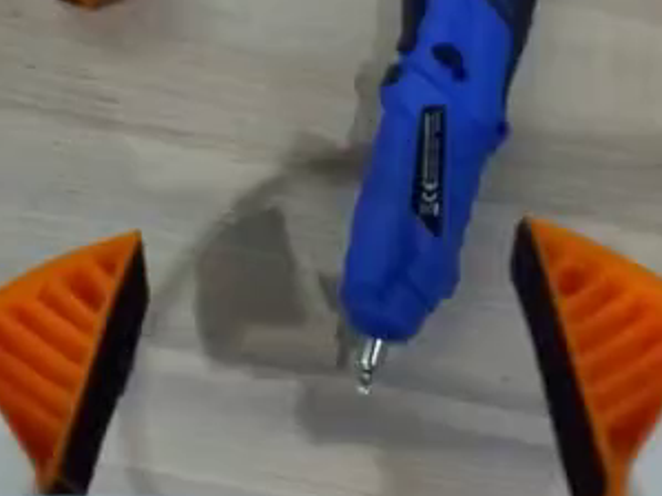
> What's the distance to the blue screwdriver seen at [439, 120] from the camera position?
0.315 meters.
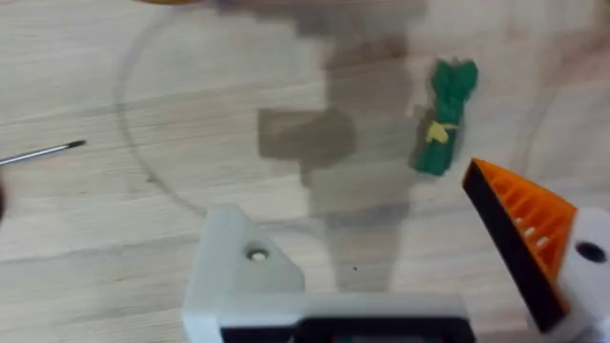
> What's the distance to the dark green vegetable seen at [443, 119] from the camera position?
0.308 meters.
